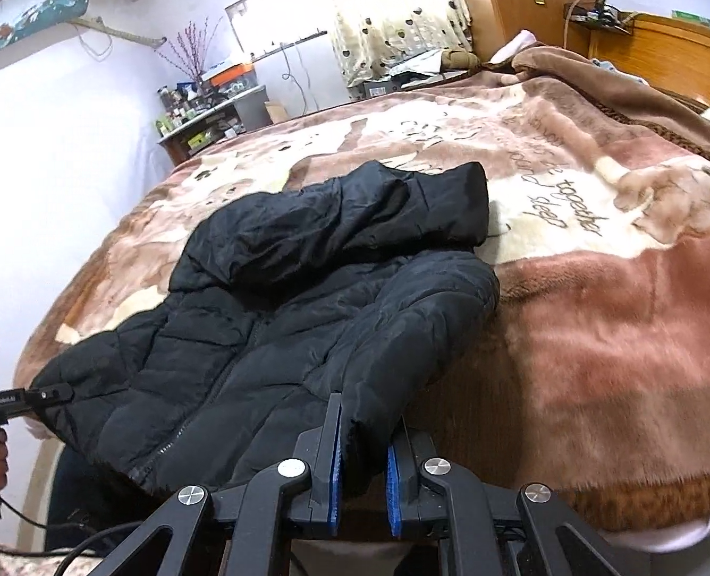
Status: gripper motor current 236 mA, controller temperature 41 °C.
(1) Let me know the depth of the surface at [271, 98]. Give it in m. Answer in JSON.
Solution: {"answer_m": 2.08}
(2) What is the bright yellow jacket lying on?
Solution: The jacket is black, not yellow, and it is lying on a blanket-covered bed.
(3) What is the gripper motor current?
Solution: The gripper motor current is 236 mA.
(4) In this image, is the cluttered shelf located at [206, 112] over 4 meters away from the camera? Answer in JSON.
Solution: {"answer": false}
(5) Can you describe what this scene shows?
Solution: A black padded jacket is being held by grippers at the edge of a bed covered with a brown, pink and cream fuzzy blanket. Behind the bed there are patterned curtains, a cluttered shelf against a white wall, and some wooden furniture. The gripper nearest the camera has blue on the inside of its jaws.
